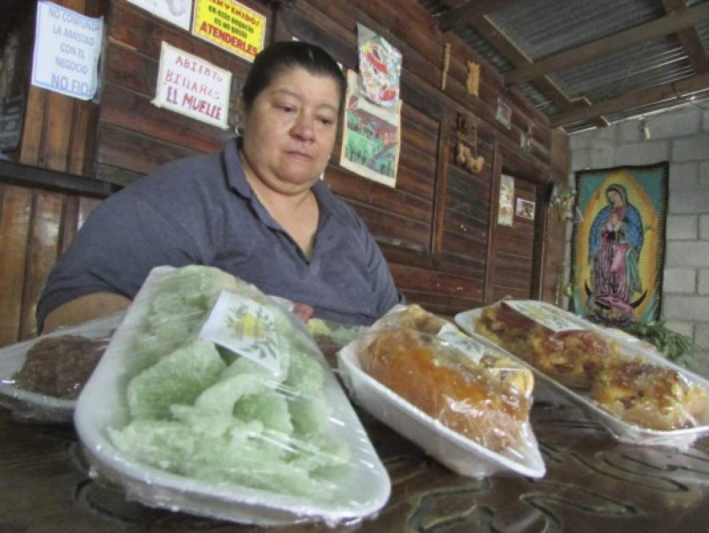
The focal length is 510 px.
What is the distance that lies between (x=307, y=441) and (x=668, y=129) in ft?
21.1

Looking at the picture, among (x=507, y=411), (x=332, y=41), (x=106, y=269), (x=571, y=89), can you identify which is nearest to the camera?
(x=507, y=411)

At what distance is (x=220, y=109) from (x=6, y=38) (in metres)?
0.89

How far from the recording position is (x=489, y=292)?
4.64 meters

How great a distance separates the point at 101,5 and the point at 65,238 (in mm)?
918

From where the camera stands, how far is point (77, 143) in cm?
193

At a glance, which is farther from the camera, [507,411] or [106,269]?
[106,269]

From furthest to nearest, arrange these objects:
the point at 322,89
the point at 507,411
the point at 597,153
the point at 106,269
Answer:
the point at 597,153
the point at 322,89
the point at 106,269
the point at 507,411

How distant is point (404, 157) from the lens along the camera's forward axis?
358 centimetres

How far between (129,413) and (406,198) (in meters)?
3.28

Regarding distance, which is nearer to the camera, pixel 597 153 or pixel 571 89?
pixel 571 89

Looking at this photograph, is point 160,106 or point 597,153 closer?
point 160,106

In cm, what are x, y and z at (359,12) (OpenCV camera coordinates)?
(3, -156, 314)

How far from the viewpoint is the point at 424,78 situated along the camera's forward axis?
371 centimetres

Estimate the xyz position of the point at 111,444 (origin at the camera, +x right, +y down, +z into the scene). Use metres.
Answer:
(-0.19, 0.14, 0.41)

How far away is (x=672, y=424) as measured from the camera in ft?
2.95

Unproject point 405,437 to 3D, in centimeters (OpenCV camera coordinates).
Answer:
(7, 23, 69)

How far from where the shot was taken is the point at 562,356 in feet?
3.41

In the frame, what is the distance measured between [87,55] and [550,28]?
3.17 meters

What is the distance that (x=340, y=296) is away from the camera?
5.03ft

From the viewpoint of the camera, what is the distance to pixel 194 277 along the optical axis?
0.70m

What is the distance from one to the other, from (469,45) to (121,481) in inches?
171

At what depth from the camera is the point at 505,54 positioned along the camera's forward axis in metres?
4.16
